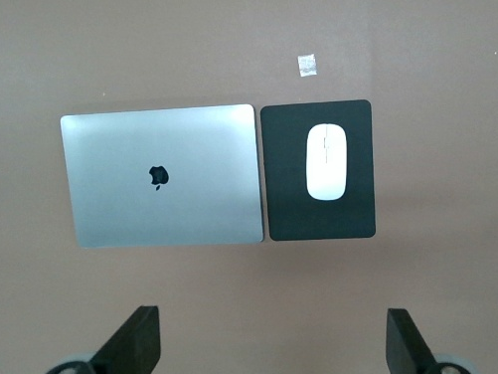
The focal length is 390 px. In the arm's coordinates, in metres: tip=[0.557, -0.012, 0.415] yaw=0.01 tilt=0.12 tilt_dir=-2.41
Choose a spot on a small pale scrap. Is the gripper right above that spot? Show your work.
Small pale scrap: at (307, 65)
Where the gripper would land: (316, 166)
Offset right in the image ≈ -0.012 m
Offset up in the image ≈ 0.147 m
Image right, in the arm's axes = (cos(yaw), sin(yaw)) = (cos(0.01), sin(0.01)) = (1.000, 0.010)
Image up, in the arm's axes = (-sin(yaw), cos(yaw)) = (-0.010, 1.000)
Move = offset right × image right + offset up × image up = -0.012 × (1.000, 0.010) + 0.147 × (-0.010, 1.000) = (-0.013, 0.147) m
Goal = tip + move = (0.557, -0.012) + (-0.013, 0.147) = (0.544, 0.135) m
Distance to move = √((-0.013)² + 0.147²) = 0.148 m
Lined up (within 0.02 m)? 0.148 ≥ 0.02, so no
